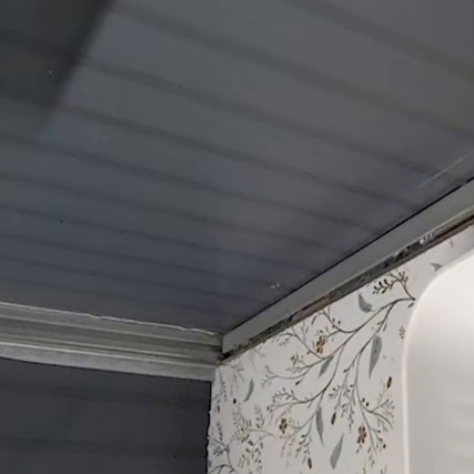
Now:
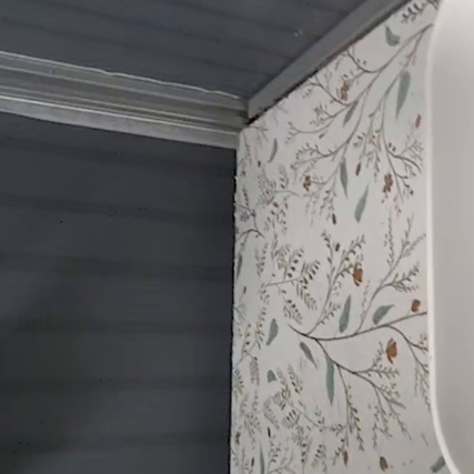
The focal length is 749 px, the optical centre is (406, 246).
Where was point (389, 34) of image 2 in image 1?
[361, 302]
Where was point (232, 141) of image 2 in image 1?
[207, 375]
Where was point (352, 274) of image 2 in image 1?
out of view
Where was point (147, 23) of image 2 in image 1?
[139, 280]
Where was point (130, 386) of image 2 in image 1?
out of view
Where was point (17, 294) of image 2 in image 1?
out of view
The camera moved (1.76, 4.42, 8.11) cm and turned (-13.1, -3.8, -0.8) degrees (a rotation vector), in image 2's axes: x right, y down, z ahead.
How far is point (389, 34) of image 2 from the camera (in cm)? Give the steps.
Same point in image 1: (361, 302)
Lens distortion: small, but non-square pixels can throw off triangulation
Estimated depth ≈ 55.9 cm
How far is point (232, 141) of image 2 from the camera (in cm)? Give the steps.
Same point in image 1: (207, 375)
Lens distortion: small, but non-square pixels can throw off triangulation
Estimated depth ≈ 88.5 cm
